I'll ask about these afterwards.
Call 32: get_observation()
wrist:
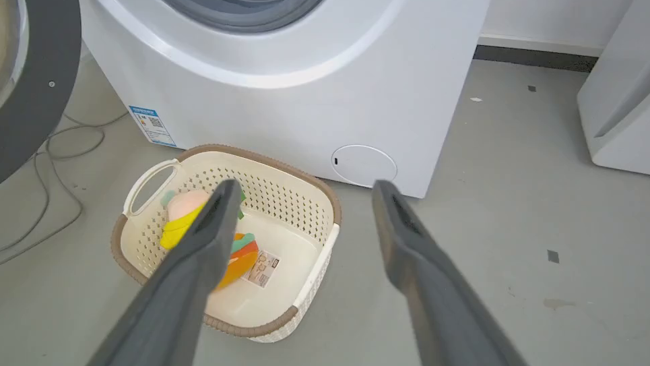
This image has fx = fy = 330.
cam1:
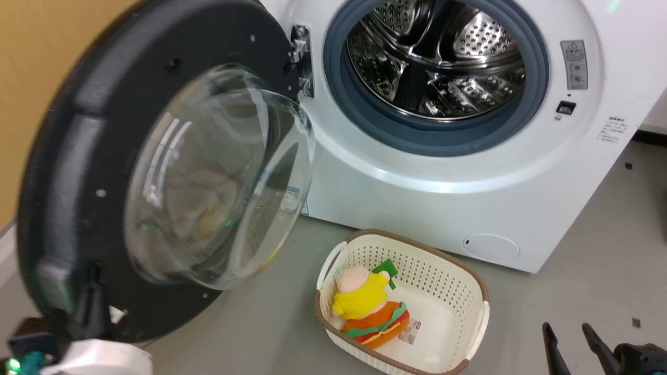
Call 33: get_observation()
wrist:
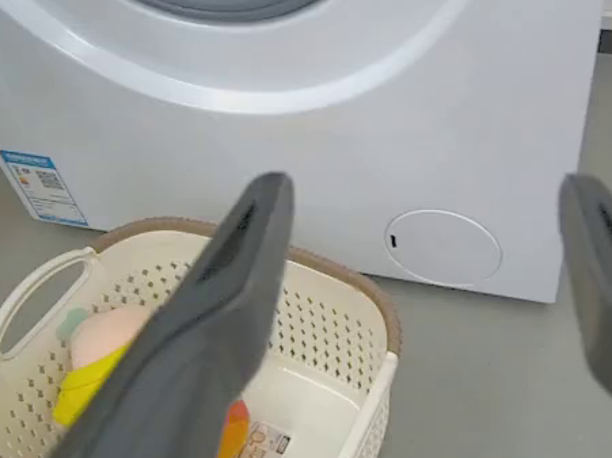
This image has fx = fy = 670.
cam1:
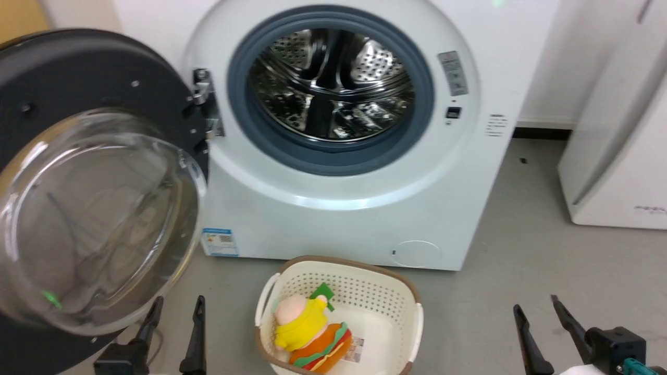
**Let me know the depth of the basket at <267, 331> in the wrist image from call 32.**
37.1 centimeters or so.

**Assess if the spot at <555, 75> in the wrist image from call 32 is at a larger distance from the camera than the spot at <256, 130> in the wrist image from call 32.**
yep

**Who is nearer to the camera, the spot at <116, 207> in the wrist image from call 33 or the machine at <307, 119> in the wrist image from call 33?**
I'd say the machine at <307, 119> in the wrist image from call 33.

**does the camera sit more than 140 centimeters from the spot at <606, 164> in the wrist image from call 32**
nope

